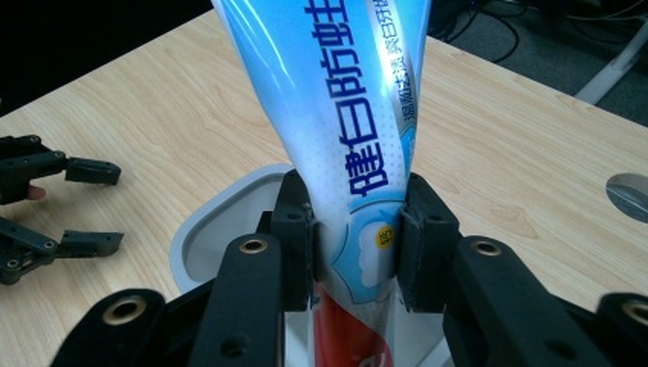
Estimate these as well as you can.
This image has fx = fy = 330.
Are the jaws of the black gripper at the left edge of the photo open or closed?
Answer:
The jaws of the gripper at the left edge are open.
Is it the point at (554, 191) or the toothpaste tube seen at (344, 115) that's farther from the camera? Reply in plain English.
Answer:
Of the two, the point at (554, 191) and the toothpaste tube seen at (344, 115), the farther is the point at (554, 191).
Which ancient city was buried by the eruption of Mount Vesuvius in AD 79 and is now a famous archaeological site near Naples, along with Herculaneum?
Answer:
Pompeii
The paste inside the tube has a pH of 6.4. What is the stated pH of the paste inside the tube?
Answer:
The paste inside the tube has a pH of 6.4.
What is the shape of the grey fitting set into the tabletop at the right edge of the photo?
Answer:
Round
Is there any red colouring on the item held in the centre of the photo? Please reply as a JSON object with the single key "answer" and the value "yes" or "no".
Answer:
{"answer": "yes"}
